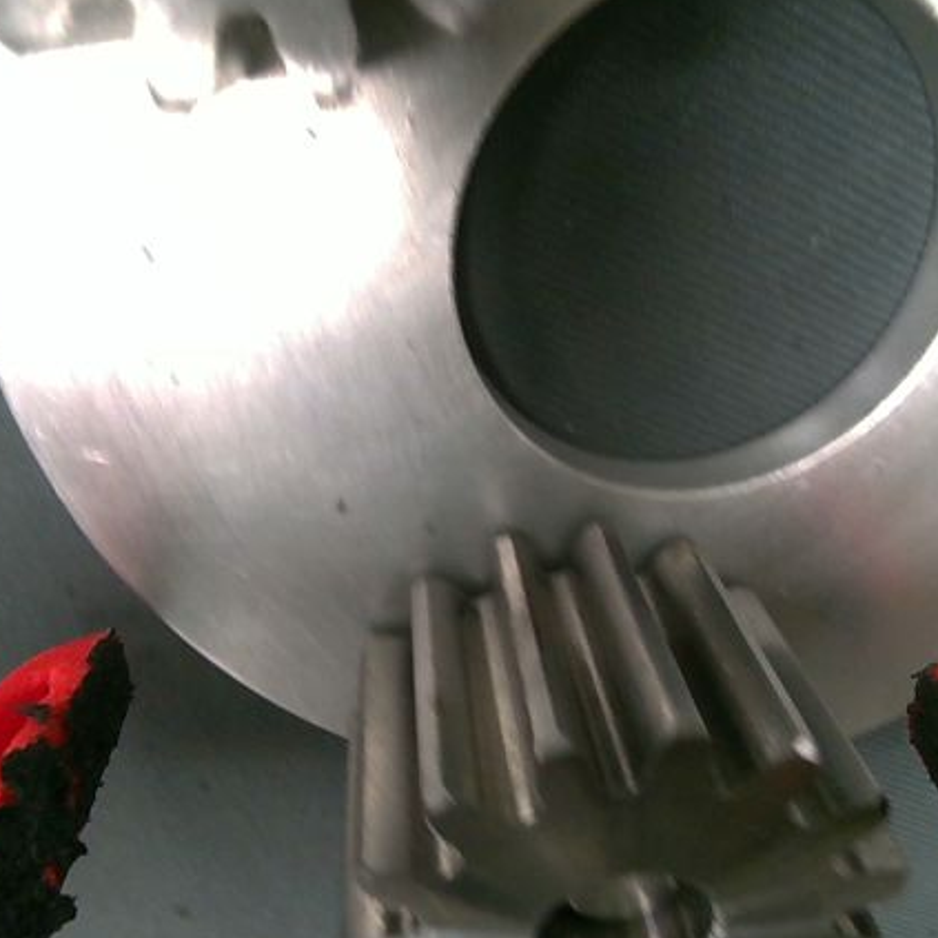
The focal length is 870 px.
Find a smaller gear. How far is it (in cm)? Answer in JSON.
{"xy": [613, 799], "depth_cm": 7.2}
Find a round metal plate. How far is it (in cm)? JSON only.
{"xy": [253, 402], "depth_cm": 8.5}
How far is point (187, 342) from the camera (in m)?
0.081
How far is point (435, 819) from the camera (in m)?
0.071
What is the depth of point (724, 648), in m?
0.081
